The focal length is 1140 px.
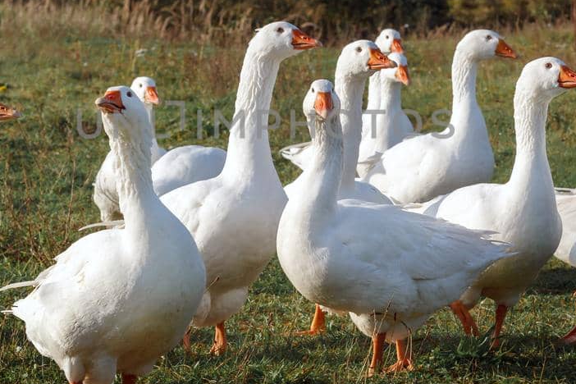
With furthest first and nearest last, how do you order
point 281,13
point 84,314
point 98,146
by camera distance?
point 281,13, point 98,146, point 84,314

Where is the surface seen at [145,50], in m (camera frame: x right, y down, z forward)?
(-2.03, -2.01, 16.05)

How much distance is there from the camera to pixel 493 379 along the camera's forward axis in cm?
631

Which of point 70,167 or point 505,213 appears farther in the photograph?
point 70,167

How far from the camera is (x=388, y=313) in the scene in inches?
248

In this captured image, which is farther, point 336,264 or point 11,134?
point 11,134

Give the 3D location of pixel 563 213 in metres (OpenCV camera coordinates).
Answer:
(1.93, 0.15, 8.05)

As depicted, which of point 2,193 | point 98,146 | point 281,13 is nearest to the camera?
point 2,193

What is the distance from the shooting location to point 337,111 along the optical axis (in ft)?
21.4

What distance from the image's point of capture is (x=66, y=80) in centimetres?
1481

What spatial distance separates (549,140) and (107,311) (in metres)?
8.65

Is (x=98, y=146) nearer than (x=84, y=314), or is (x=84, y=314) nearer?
(x=84, y=314)

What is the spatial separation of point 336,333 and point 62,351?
2376mm

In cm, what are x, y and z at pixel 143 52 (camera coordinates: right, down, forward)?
(-200, -192, 1556)

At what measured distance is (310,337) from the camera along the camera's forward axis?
7.16m

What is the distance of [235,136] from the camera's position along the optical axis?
22.8 ft

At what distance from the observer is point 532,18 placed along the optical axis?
26431 millimetres

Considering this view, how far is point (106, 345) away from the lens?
5194 mm

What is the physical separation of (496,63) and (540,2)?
30.3 ft

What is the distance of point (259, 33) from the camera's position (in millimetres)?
7171

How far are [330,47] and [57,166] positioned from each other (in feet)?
37.3

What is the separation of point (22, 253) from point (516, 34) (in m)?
14.2

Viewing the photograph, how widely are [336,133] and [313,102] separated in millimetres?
231
